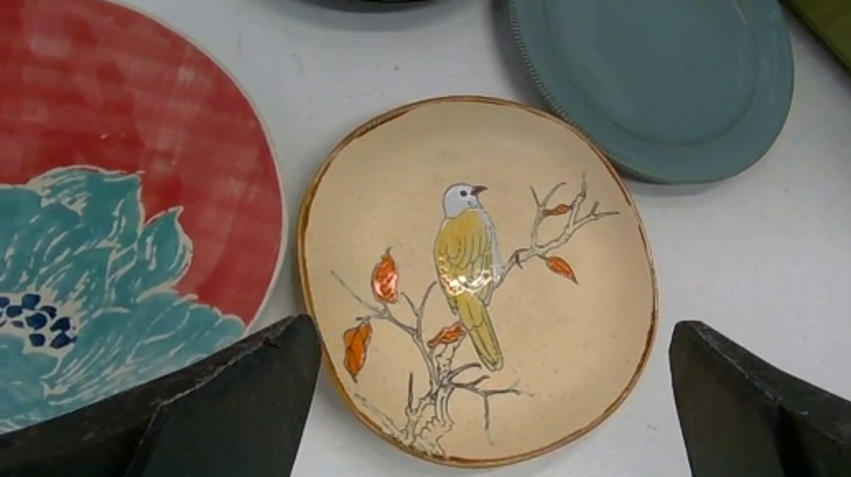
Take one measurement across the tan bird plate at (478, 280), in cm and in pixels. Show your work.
Actual size ~ 19.5 cm
Opposite edges: (432, 99), (523, 459)
Size in pixels = sqrt((523 - 432)**2 + (459 - 99)**2) = 371 px
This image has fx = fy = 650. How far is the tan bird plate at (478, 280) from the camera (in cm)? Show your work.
Depth = focal length * actual size / size in pixels = 650 * 19.5 / 371 = 34.2 cm
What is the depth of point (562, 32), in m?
0.41
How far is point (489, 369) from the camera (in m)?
0.34
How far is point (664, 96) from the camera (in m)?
0.43
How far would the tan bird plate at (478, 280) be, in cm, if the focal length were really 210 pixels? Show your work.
Depth = focal length * actual size / size in pixels = 210 * 19.5 / 371 = 11.0 cm
